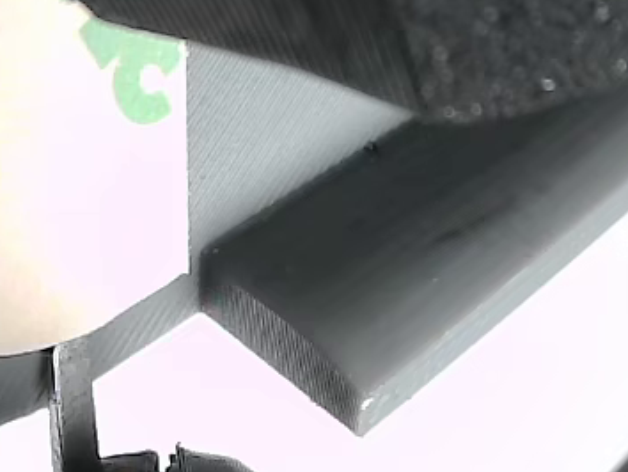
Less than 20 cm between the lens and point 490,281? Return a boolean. True
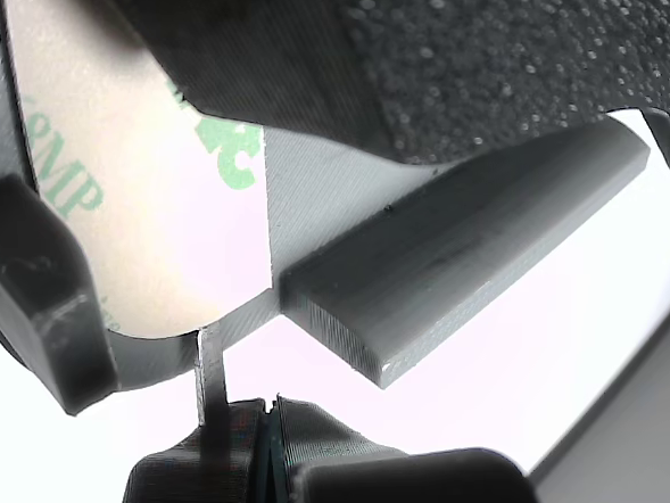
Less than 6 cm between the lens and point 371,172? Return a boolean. False
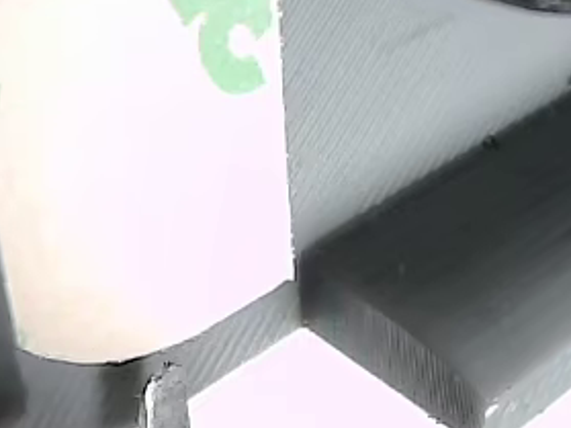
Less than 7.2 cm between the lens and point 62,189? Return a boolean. False
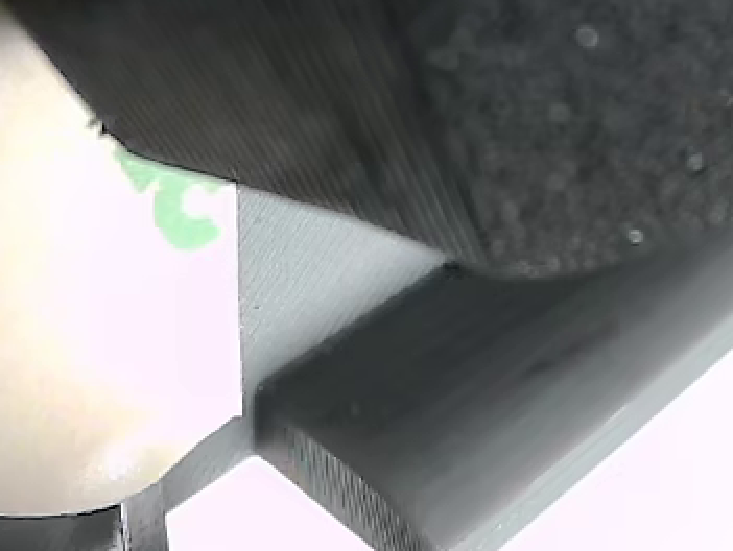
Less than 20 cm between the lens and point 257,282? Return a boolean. True
